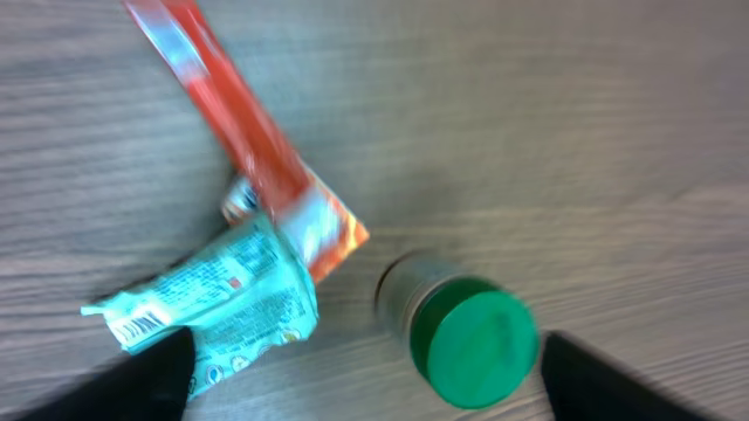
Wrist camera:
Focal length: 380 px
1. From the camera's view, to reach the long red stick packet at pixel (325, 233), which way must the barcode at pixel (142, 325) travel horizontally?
Right.
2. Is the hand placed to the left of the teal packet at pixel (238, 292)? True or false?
False.
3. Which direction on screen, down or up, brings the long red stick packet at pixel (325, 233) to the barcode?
Down.
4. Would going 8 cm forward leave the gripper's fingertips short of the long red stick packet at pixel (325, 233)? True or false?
True.
